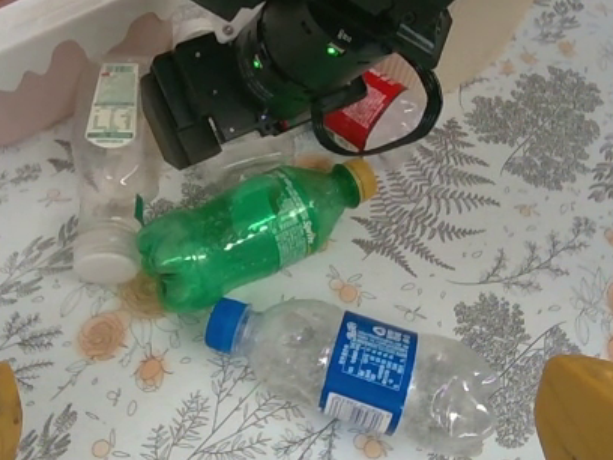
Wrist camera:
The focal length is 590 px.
**Question:** A card covers exactly one half of the image, left or right. Which half must it be if the part of the tissue box near (3, 17) is hidden?
**Answer:** left

**Question:** Is the yellow cap near (356, 167) the wrong answer to 'which is more to the left in this image, the yellow cap near (356, 167) or the glossy green bottle near (260, 227)?'
**Answer:** yes

**Question:** Going straight to the glossy green bottle near (260, 227) from the yellow cap near (356, 167), does the wrist move toward the image's right or left side?
**Answer:** left

